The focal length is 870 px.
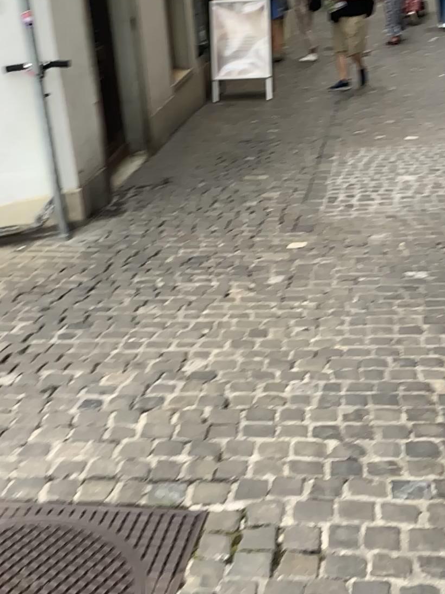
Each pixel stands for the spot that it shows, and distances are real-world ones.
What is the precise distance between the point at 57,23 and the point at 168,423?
2873mm

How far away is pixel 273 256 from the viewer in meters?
4.39

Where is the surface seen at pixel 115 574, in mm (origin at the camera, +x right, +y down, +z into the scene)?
(-250, 650, 2089)

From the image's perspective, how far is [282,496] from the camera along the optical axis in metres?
2.33

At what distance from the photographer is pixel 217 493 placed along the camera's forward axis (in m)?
2.37

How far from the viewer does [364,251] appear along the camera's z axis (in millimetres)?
4368

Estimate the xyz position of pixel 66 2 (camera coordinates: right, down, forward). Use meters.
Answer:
(-0.88, -1.65, 4.89)

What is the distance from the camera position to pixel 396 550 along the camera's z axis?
2069 mm

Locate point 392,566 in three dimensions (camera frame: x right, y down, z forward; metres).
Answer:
(0.39, 0.62, 2.01)

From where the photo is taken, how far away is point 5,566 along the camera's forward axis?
217 centimetres

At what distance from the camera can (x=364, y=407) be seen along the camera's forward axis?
2797mm

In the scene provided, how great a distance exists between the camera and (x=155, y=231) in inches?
193

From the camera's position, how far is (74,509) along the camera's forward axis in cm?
236
